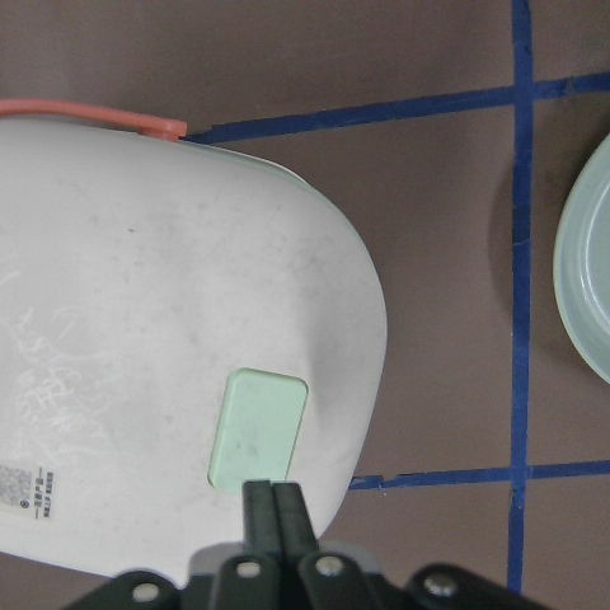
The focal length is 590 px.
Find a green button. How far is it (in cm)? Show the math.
Position in the image: (258, 427)
Opposite edges: (216, 424), (295, 441)
Size in pixels = √((295 - 216)² + (441 - 424)²) = 81 px
Physical size ≈ 2.6 cm
Depth = focal length · physical size / size in pixels = 590 · 2.6 / 81 = 18.9 cm
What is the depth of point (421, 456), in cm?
38.6
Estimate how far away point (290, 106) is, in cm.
33.4
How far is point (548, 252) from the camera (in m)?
0.344
